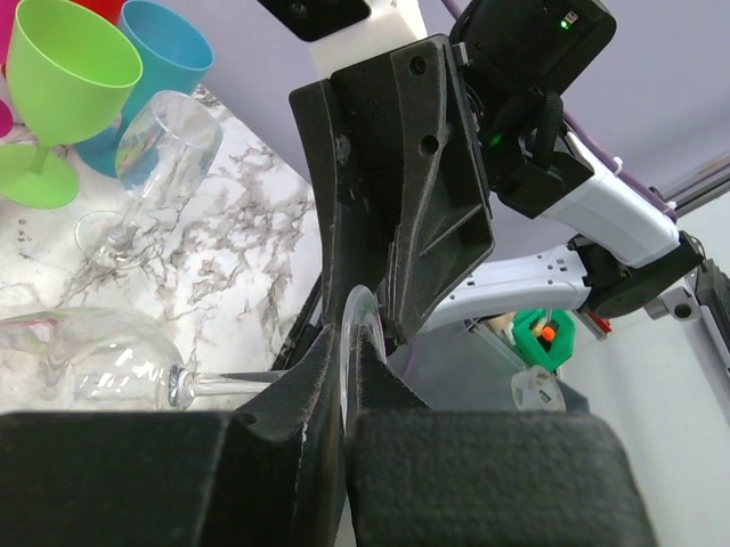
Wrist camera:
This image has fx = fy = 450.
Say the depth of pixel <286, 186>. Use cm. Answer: Approximately 69.6 centimetres.
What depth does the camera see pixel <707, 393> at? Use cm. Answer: 218.3 centimetres, roughly.
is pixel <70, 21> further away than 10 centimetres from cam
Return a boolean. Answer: true
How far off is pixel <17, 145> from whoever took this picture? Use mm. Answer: I'd estimate 429 millimetres.
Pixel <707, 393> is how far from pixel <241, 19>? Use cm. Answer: Close to 259.3 centimetres.
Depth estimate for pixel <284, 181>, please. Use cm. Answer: It's about 69.8 centimetres away.
